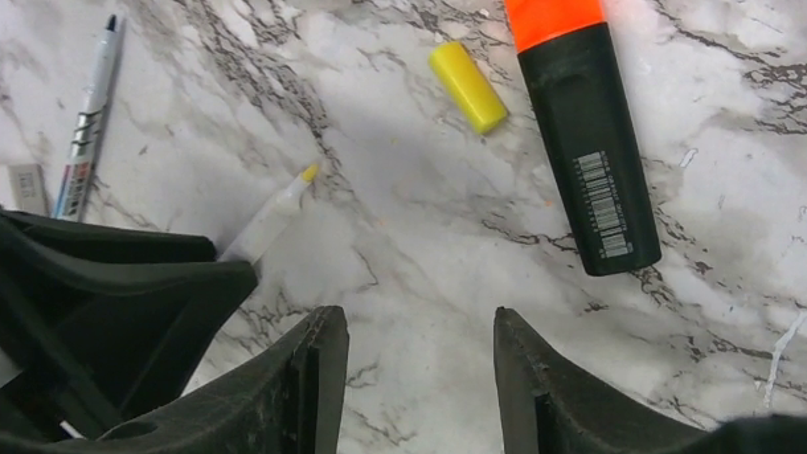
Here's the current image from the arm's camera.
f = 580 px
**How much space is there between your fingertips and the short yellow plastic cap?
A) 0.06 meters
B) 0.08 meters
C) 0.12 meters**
B)

